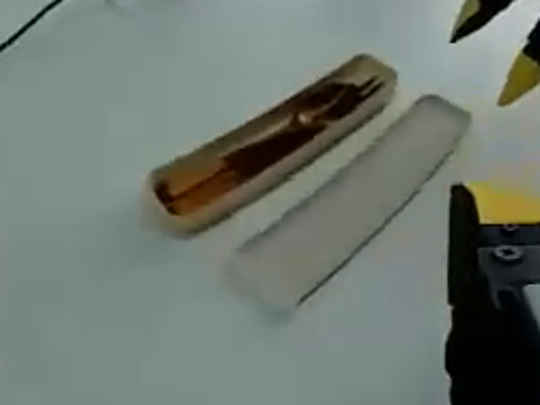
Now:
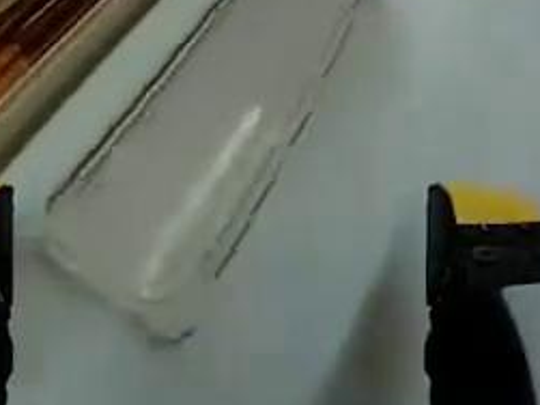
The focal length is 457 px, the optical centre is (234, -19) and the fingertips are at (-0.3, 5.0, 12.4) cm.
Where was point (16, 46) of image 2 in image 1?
[236, 170]
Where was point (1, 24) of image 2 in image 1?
[230, 158]
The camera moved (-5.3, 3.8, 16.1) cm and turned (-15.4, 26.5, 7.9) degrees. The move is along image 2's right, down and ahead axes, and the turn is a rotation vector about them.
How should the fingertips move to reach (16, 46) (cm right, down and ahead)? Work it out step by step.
Match in image 1: (236, 170)
Lens distortion: too large to triangulate
Depth ~ 15.6 cm
Right of the camera ~ -8.2 cm
Down from the camera ~ 2.4 cm
Offset = (right, down, depth) - fingertips = (-8.2, 2.4, 15.6) - (-0.3, 5.0, 12.4) = (-7.9, -2.6, 3.2) cm
Between the fingers? no
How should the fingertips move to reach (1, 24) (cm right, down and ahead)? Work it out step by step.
Match in image 1: (230, 158)
Lens distortion: too large to triangulate
Depth ~ 15.9 cm
Right of the camera ~ -9.0 cm
Down from the camera ~ 1.7 cm
Offset = (right, down, depth) - fingertips = (-9.0, 1.7, 15.9) - (-0.3, 5.0, 12.4) = (-8.7, -3.3, 3.5) cm
Between the fingers? no
